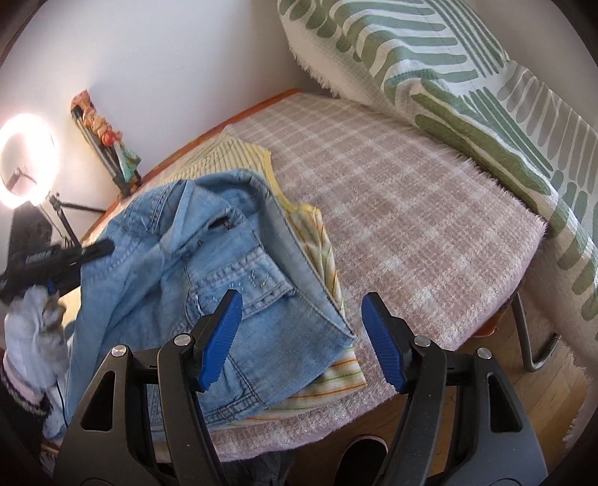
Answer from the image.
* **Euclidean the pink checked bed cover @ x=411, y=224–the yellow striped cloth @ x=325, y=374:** 0.157 m
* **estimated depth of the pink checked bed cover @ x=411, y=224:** 0.208 m
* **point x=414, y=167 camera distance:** 0.253 m
